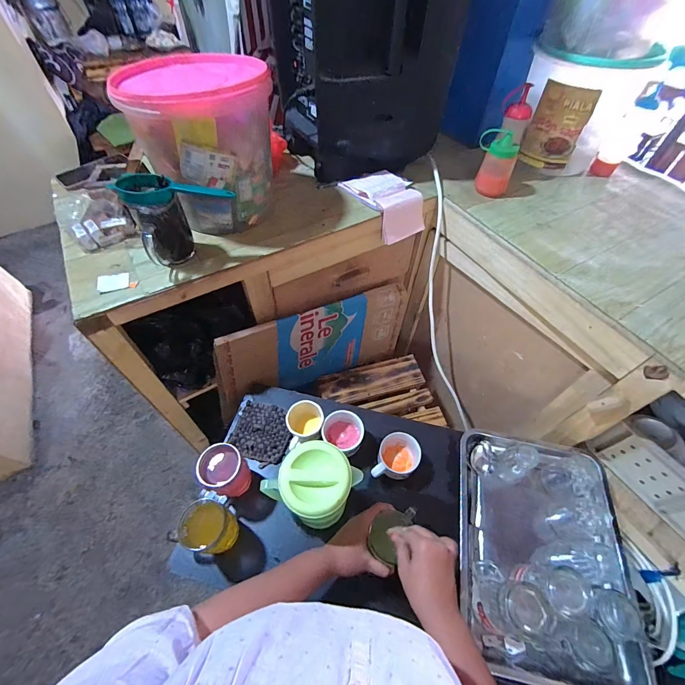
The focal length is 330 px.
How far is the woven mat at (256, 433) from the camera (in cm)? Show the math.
Edges: (277, 405), (247, 460)
True span: about 13.7 cm
Apparent span = sqrt((277 - 247)^2 + (460 - 405)^2) = 63 px
Distance from the camera = focal length * true span / apparent span = 330 * 13.7 / 63 = 71.8 cm
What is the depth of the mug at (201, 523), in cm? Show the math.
Edges: (182, 515), (236, 540)
True span: about 10.5 cm
Apparent span = sqrt((236 - 182)^2 + (540 - 515)^2) = 60 px
Distance from the camera = focal length * true span / apparent span = 330 * 10.5 / 60 = 57.8 cm
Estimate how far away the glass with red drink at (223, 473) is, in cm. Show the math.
Edges: (195, 471), (251, 471)
True span: about 10.6 cm
Apparent span = 251 - 195 = 56 px
Distance from the camera = focal length * true span / apparent span = 330 * 10.6 / 56 = 62.5 cm
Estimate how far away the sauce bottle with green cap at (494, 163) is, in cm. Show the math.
Edges: (501, 128), (492, 198)
True span: about 15.9 cm
Apparent span = sqrt((501 - 492)^2 + (198 - 128)^2) = 71 px
Distance from the camera = focal length * true span / apparent span = 330 * 15.9 / 71 = 73.9 cm
